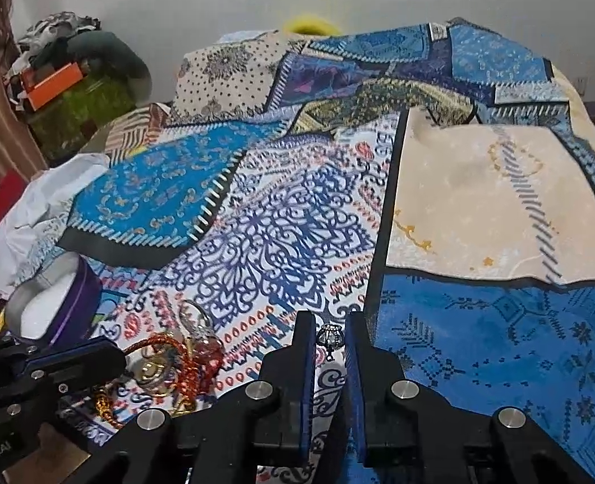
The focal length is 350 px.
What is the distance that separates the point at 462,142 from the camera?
0.271 m

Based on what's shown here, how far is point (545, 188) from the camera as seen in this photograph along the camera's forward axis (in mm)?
208

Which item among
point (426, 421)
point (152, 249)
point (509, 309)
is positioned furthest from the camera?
point (152, 249)

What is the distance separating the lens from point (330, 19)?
1230 millimetres

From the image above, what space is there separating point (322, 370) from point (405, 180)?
0.152 m

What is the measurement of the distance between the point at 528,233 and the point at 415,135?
0.420ft

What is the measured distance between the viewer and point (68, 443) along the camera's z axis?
11.9 centimetres

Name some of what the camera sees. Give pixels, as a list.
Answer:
- small silver ring (331, 334)

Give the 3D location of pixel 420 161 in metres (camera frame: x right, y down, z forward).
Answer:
(0.093, -0.061, 0.247)

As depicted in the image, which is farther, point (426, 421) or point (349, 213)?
point (349, 213)

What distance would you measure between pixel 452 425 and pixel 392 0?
148.9cm

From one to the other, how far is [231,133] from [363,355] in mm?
417

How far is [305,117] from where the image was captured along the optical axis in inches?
17.44

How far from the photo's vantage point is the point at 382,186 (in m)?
0.229

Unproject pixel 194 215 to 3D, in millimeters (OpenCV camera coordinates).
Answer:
(-95, -24, 310)

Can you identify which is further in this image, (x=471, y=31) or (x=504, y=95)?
(x=471, y=31)

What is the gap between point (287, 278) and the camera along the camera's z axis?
181 mm

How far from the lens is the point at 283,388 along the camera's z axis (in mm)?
80
